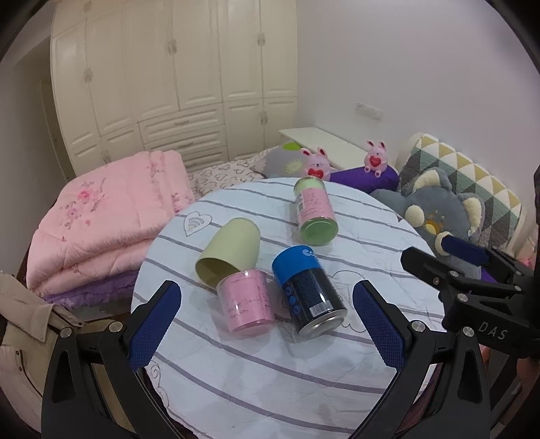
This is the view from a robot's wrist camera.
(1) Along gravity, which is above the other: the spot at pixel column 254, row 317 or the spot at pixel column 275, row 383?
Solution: spot at pixel column 254, row 317
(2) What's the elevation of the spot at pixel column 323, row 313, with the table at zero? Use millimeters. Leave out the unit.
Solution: 57
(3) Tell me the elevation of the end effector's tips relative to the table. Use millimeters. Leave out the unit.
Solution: 153
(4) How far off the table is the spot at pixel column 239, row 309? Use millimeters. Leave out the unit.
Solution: 49
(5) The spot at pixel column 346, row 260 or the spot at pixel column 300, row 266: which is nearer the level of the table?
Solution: spot at pixel column 346, row 260
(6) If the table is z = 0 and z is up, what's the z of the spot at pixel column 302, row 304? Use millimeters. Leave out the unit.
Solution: 51
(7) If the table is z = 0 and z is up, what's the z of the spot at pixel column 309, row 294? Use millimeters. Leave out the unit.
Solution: 57
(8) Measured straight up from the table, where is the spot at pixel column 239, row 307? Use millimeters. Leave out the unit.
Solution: 50
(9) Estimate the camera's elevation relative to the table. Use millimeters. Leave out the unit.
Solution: 264
